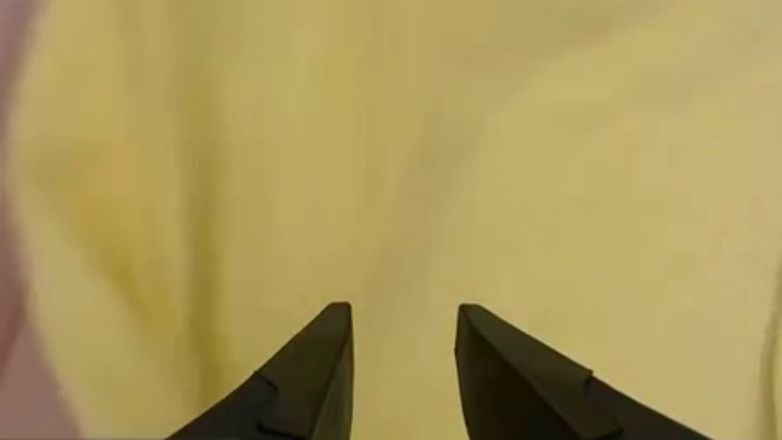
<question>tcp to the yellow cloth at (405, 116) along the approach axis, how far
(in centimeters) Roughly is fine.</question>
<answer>12 centimetres</answer>
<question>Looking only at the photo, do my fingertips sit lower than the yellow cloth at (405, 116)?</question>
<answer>yes</answer>
